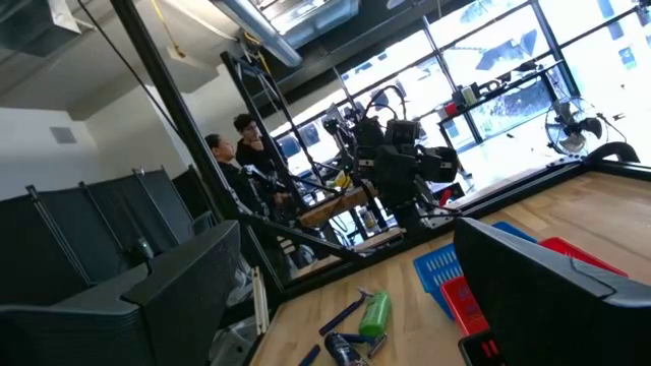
Please determine whether the blue tray at (437, 265) is within 94 centimetres of the gripper's fingertips in straight-line distance.
Answer: yes
Looking at the picture, is the green PERT bottle to the right or to the left of the fingertips?
Answer: right
